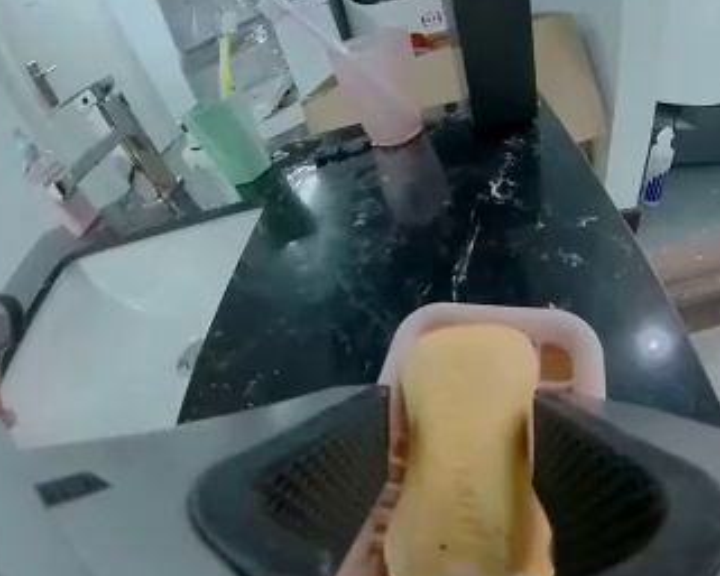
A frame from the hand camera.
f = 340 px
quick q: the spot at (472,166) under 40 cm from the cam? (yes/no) yes
